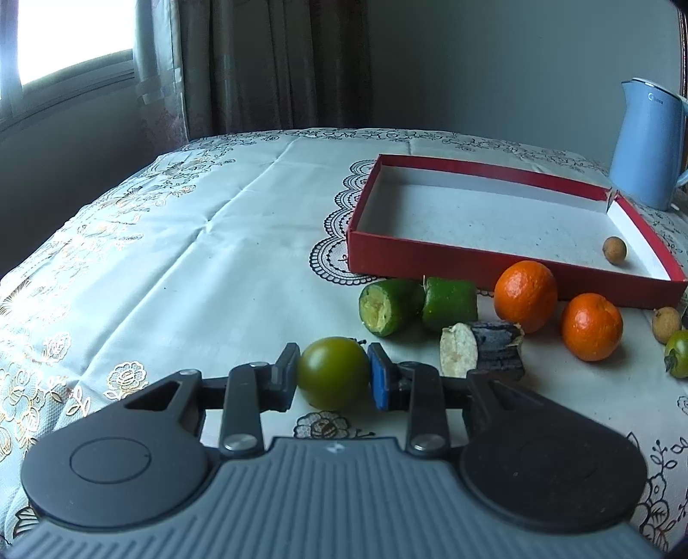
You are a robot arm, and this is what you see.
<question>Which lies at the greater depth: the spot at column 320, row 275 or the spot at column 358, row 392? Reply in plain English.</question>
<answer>Of the spot at column 320, row 275 and the spot at column 358, row 392, the one farther from the camera is the spot at column 320, row 275.</answer>
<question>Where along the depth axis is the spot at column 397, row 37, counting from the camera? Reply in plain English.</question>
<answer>Relative to the camera, the spot at column 397, row 37 sits at a depth of 100.2 centimetres.</answer>
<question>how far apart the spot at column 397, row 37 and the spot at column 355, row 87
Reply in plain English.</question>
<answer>Measured in 3D, the distance from the spot at column 397, row 37 to the spot at column 355, row 87 is 28.3 centimetres.</answer>
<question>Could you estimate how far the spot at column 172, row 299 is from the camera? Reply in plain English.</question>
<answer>The spot at column 172, row 299 lies at roughly 21.3 centimetres from the camera.</answer>
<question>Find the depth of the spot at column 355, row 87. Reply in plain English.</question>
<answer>As far as I can tell, the spot at column 355, row 87 is 117.7 centimetres from the camera.</answer>
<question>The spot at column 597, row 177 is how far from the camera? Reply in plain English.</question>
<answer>The distance between the lens and the spot at column 597, row 177 is 42.8 centimetres.</answer>
